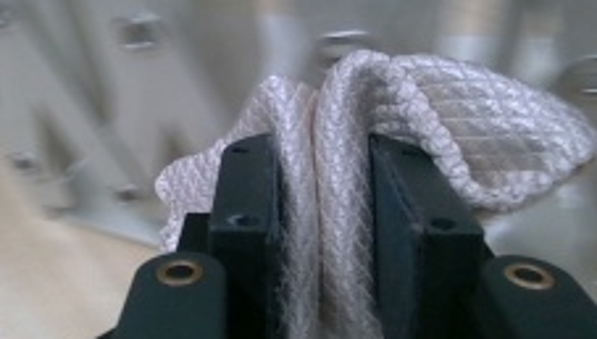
**Okay, the point at x=172, y=74 versus the point at x=269, y=314: which one's closer to the camera?**
point at x=269, y=314

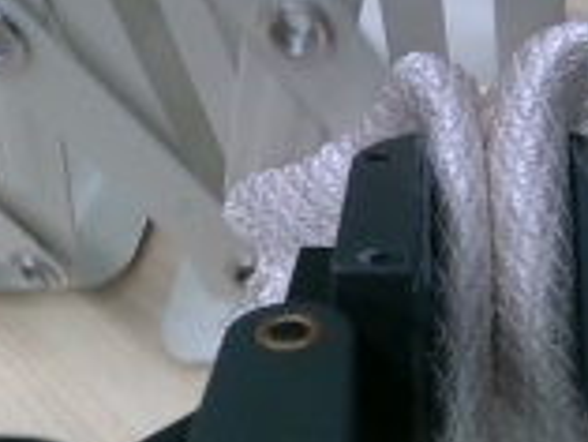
**Okay, the point at x=110, y=286 versus the point at x=451, y=406: which one's closer to the camera?**
point at x=451, y=406

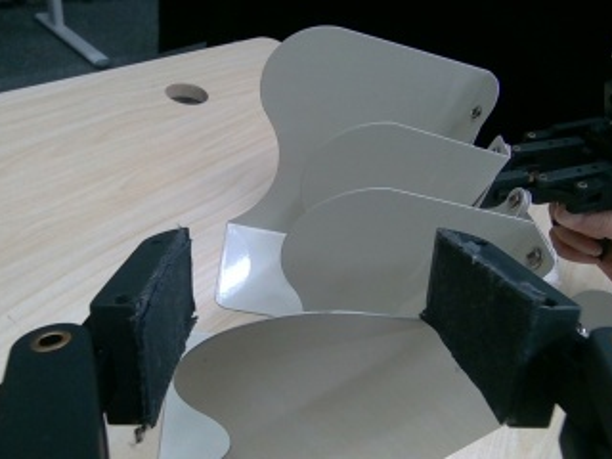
**Okay, the point at x=190, y=167 versus the point at x=551, y=375: which one's closer to the camera?**
point at x=551, y=375

